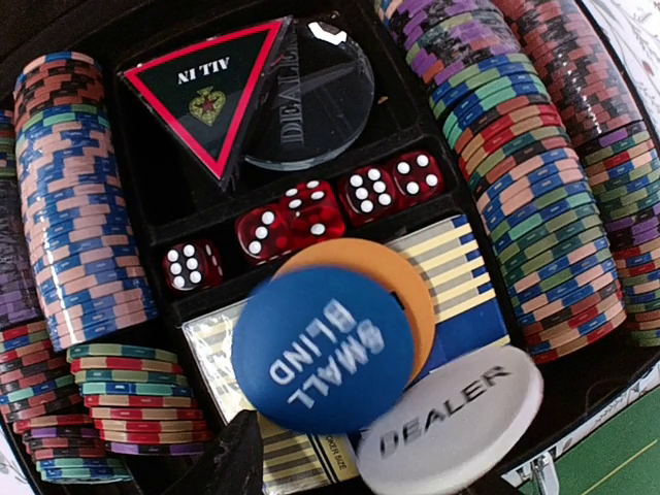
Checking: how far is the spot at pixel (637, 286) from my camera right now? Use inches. 3.5
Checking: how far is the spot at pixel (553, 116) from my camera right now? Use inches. 3.4
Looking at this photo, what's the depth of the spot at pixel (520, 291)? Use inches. 3.8
